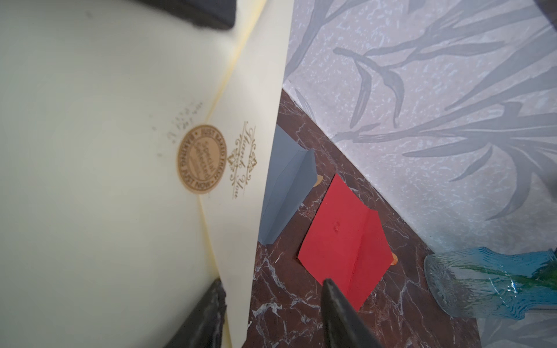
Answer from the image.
To extend this photo's scene beyond the gripper, continuing away from the cream envelope at [115, 76], should I add canvas on the right or left edge?
Answer:
right
The arm sets a ruler down so it separates the red envelope at [345, 251] from the cream envelope at [115, 76]. Which side of the ruler is the red envelope at [345, 251] on in the image, left or right?
Answer:
right
When the red envelope at [345, 251] and the round gold sticker at [200, 140] are slid together sideways, which edge of the red envelope at [345, 251] makes contact, left or right?
Answer:
left
If this image loads line by line from the top down, which of the round gold sticker at [200, 140] or the cream envelope at [115, 76] appears on screen first?
Answer:
the cream envelope
